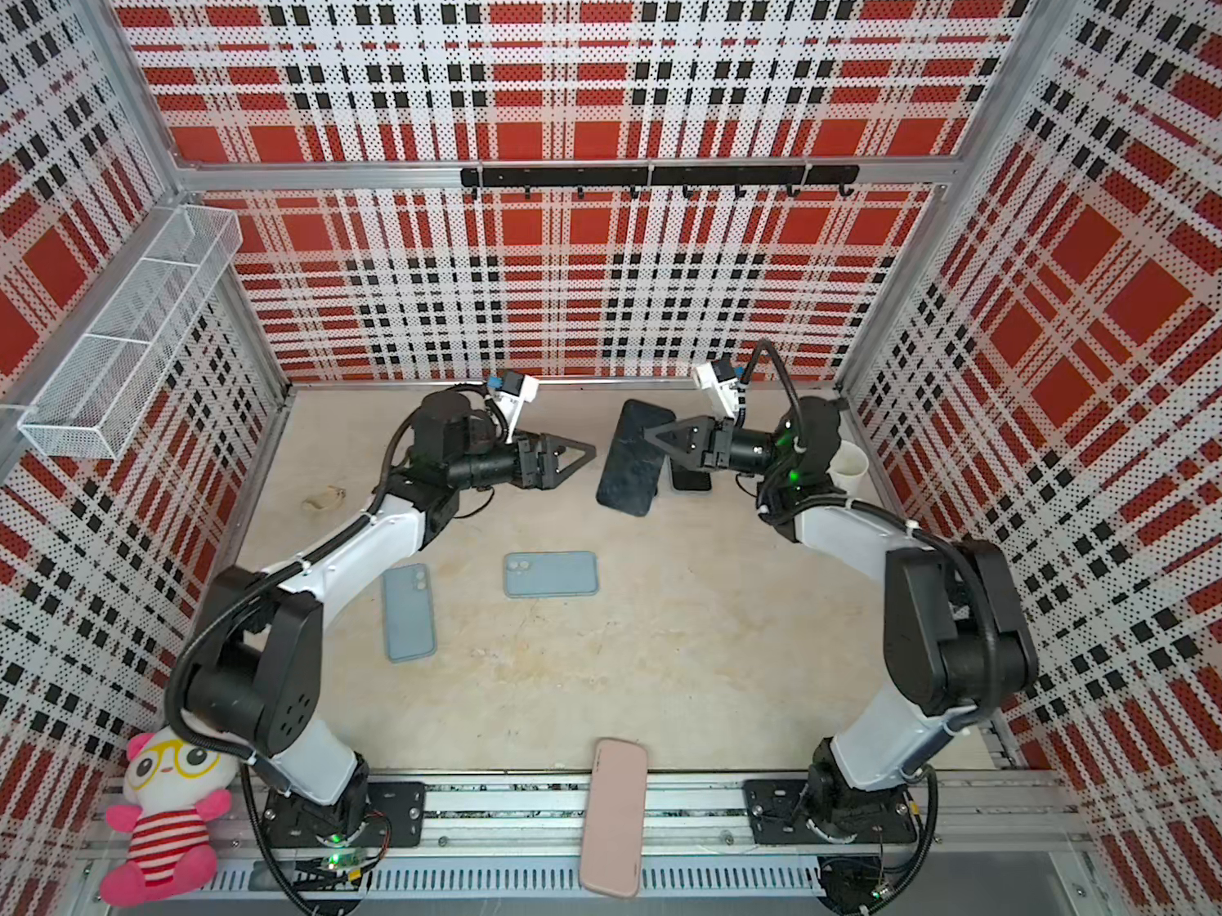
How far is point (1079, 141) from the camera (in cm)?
73.9
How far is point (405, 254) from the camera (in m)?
1.050
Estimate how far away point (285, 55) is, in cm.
80.0
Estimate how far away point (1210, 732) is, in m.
0.600
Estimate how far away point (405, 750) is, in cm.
80.3
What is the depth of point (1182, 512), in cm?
62.2
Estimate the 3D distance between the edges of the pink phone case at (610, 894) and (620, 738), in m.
0.167
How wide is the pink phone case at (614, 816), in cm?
7.5
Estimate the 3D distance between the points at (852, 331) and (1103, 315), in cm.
47.8
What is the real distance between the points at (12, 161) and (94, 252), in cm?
13.2
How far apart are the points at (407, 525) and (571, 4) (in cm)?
67.9
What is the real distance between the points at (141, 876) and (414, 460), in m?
0.543
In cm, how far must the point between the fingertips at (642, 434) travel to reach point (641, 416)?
2.4
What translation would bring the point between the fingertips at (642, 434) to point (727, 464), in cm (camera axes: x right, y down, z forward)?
9.2, 3.7, -5.9
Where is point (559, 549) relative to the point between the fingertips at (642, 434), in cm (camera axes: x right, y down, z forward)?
-10.1, 18.7, 20.3
